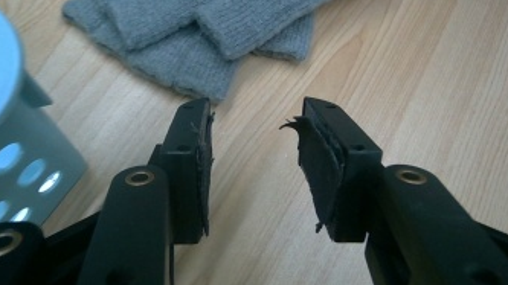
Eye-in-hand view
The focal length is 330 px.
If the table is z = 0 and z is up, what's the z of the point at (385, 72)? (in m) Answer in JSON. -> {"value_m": 0.000}
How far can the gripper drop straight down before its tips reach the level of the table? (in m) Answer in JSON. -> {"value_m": 0.037}
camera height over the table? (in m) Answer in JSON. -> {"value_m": 0.140}
